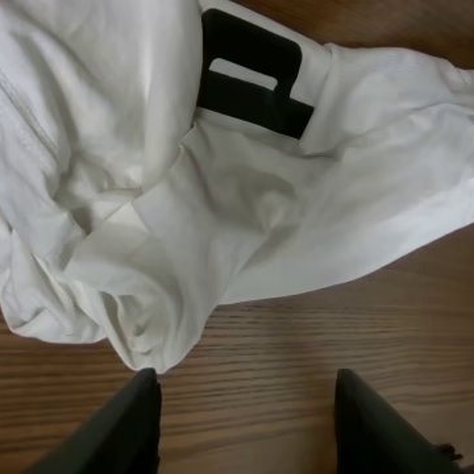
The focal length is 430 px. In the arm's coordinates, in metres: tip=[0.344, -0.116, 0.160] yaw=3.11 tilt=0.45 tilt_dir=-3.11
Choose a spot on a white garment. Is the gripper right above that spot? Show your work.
White garment: at (163, 211)
Going straight down, the gripper lands at: (123, 196)
Gap right in the picture ≈ 0.019 m
Gap up in the picture ≈ -0.009 m
Picture right, in the arm's axes = (cos(yaw), sin(yaw)) = (cos(3.11), sin(3.11)) = (-1.000, 0.032)
Picture up, in the arm's axes = (-sin(yaw), cos(yaw)) = (-0.032, -1.000)
Move = gap right × picture right + gap up × picture up = 0.019 × (-1.000, 0.032) + (-0.009) × (-0.032, -1.000) = (-0.019, 0.010) m
Target = tip + move = (0.344, -0.116) + (-0.019, 0.010) = (0.325, -0.106) m
Distance to move = √((-0.019)² + 0.010²) = 0.021 m
Lined up (within 0.02 m)? 0.021 ≥ 0.02, so no
